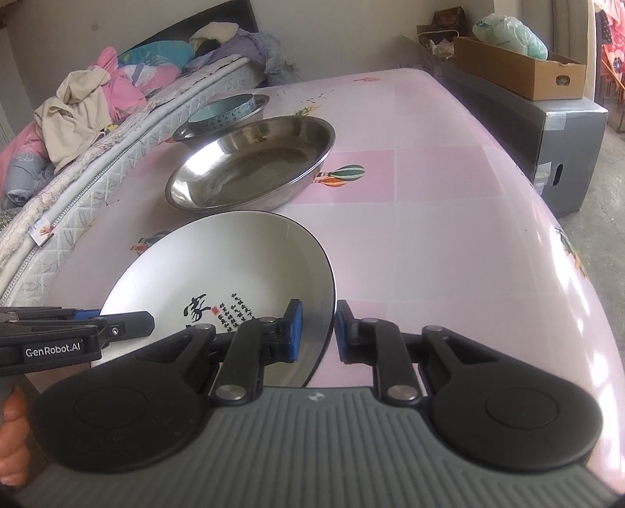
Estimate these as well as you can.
Operator: Compare the depth of the surface at (166, 82) and the surface at (447, 203). Which is farther?
Robot: the surface at (166, 82)
Operator: Compare the depth of the surface at (409, 191) and the surface at (505, 57). Which is farther?
Robot: the surface at (505, 57)
Operator: Compare the depth of the surface at (468, 156) and the surface at (293, 118). Which is farther?
Robot: the surface at (293, 118)
Operator: Report the depth value at the surface at (532, 274).
Robot: around 16.3 centimetres
Operator: What distance separates the surface at (505, 57) from the surface at (166, 82)?
Robot: around 146.9 centimetres
